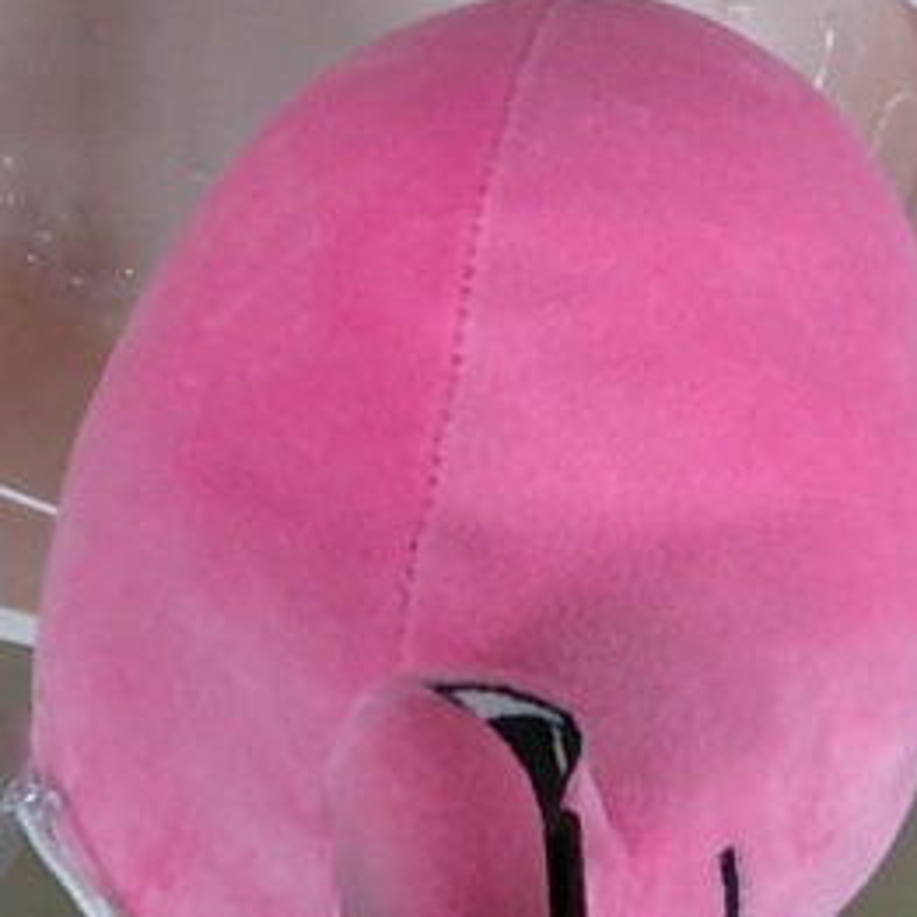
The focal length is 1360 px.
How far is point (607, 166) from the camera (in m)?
0.186
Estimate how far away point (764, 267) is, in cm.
18.8
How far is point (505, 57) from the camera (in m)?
0.197
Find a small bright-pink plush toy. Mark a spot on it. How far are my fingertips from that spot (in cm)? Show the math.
Where the fingertips would meet: pixel (479, 880), depth ≈ 16.4 cm
Small bright-pink plush toy: pixel (533, 397), depth ≈ 17.1 cm
Forward = object depth − fingertip depth = 17.1 − 16.4 = 0.7 cm
Right of the fingertips ≈ 0.6 cm
Down from the fingertips ≈ -5.8 cm
Total distance = √(forward² + right² + down²) = √(0.7² + 0.6² + (-5.8)²) = 5.9 cm
